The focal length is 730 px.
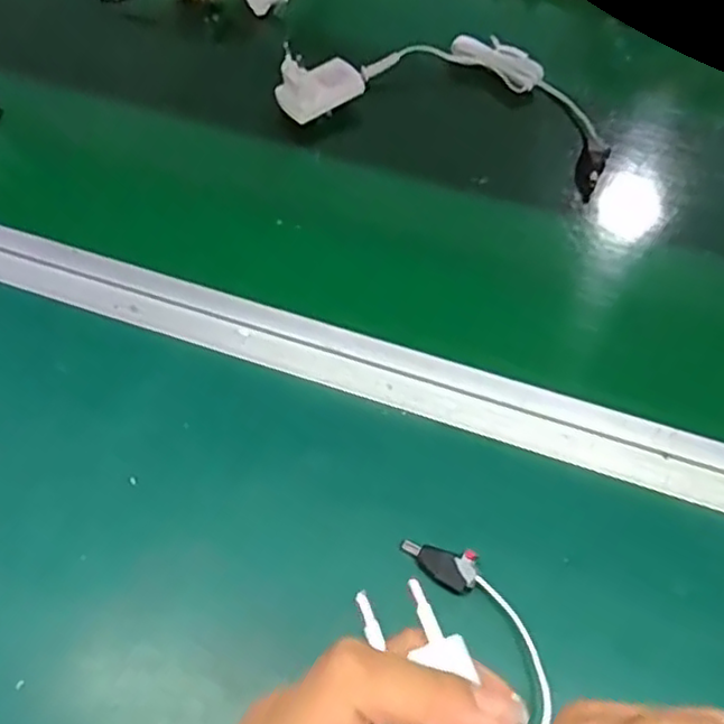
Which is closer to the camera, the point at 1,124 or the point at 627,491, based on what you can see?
the point at 627,491

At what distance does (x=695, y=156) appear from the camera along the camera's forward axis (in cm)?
70.9

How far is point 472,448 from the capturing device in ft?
1.311

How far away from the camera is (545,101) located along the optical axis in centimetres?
57.4

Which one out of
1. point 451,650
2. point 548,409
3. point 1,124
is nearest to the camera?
point 451,650

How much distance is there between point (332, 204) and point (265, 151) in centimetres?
6.7

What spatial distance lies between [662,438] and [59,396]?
0.345 meters

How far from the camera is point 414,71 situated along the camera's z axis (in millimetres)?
571

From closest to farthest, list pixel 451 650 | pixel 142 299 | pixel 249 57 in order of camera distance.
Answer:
pixel 451 650 → pixel 142 299 → pixel 249 57

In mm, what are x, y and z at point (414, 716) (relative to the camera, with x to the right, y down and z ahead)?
(12, 83, 171)

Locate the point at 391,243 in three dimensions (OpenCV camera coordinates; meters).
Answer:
(0.025, -0.099, 0.610)

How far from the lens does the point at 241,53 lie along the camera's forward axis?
0.676 m

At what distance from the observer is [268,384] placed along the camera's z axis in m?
0.415

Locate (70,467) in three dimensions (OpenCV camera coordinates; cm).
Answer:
(-16.4, 6.0, 41.0)

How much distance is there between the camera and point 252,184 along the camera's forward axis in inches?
22.78

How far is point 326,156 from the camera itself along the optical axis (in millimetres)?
569

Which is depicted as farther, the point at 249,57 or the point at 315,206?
the point at 249,57

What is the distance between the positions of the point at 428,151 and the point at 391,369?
0.240m

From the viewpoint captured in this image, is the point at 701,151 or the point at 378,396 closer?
the point at 378,396

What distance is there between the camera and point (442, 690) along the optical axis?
173 mm

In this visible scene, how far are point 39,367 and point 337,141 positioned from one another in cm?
27.8

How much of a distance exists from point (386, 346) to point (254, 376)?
7.7cm

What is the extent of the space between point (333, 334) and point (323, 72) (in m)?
0.232
